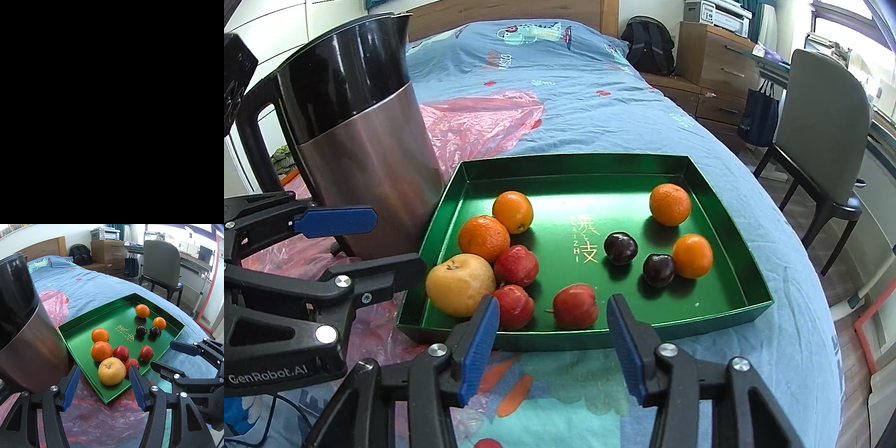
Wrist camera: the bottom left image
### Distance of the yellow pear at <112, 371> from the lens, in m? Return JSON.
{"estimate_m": 0.169}

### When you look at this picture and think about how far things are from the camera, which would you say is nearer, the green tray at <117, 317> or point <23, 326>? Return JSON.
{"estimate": "point <23, 326>"}

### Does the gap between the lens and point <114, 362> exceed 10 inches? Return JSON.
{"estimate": false}

